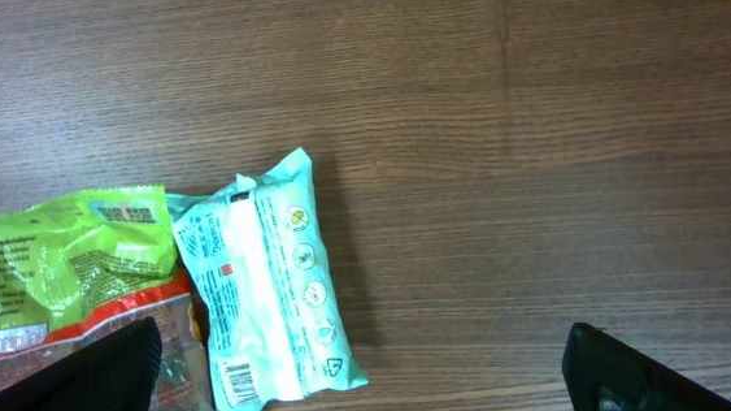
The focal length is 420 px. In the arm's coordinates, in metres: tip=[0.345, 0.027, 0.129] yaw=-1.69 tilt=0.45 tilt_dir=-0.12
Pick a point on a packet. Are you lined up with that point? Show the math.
Packet: at (246, 232)
Spot straight below the gripper: (363, 256)
Gap right in the picture ≈ -0.057 m
Gap up in the picture ≈ 0.015 m
Picture right, in the arm's axes = (cos(yaw), sin(yaw)) = (cos(-1.69), sin(-1.69)) = (-0.119, -0.993)
Picture up, in the arm's axes = (-sin(yaw), cos(yaw)) = (0.993, -0.119)
Move = gap right * picture right + gap up * picture up = -0.057 * (-0.119, -0.993) + 0.015 * (0.993, -0.119) = (0.022, 0.055) m
Goal = tip + move = (0.345, 0.027) + (0.022, 0.055) = (0.367, 0.082) m
Distance to move = sqrt(0.022^2 + 0.055^2) = 0.059 m
Lined up (within 0.02 m)? 0.059 >= 0.02, so no
